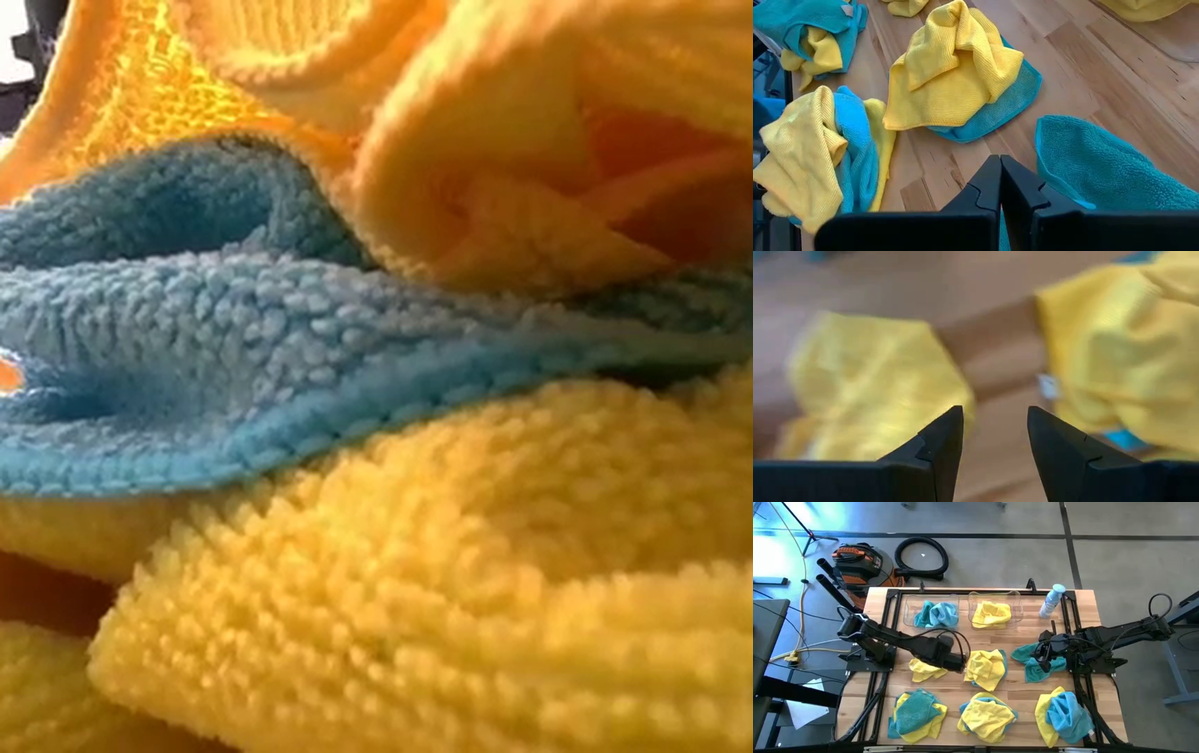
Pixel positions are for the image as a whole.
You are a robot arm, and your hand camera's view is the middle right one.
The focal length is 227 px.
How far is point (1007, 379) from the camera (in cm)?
22.8
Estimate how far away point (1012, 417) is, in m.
0.231
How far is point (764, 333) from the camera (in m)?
0.218
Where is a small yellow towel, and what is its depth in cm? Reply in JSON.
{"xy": [872, 384], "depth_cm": 19.7}
